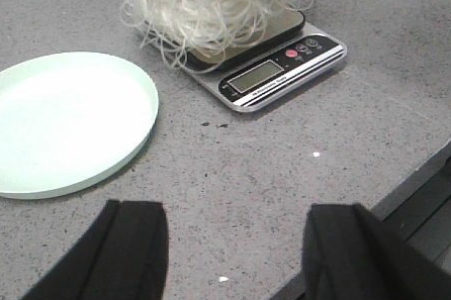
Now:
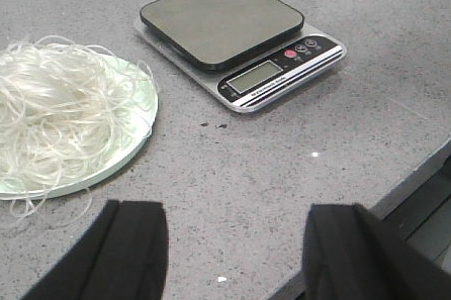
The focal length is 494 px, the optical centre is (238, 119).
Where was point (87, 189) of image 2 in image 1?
[88, 189]
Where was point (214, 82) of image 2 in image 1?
[215, 81]
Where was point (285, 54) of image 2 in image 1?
[286, 53]
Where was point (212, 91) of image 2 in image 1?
[213, 91]
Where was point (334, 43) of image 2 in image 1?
[335, 43]
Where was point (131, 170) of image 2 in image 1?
[132, 169]
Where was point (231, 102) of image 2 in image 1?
[232, 102]
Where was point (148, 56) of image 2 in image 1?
[149, 55]
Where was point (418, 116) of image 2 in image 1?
[419, 116]
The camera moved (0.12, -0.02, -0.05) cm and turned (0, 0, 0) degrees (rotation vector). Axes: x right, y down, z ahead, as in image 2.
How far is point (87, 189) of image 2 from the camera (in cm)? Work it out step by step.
Match in image 1: (88, 189)
Lens distortion: small
Without the rotation = (88, 189) rotated by (0, 0, 0) degrees = (88, 189)
Shift in x = 88 - 87 = 1 px, too small to triangulate
Estimated depth ≈ 40.1 cm
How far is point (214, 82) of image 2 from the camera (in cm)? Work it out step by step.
Match in image 1: (215, 81)
Lens distortion: small
Without the rotation = (215, 81) rotated by (0, 0, 0) degrees = (215, 81)
Shift in x = 215 - 214 = 1 px, too small to triangulate
Estimated depth ≈ 46.7 cm
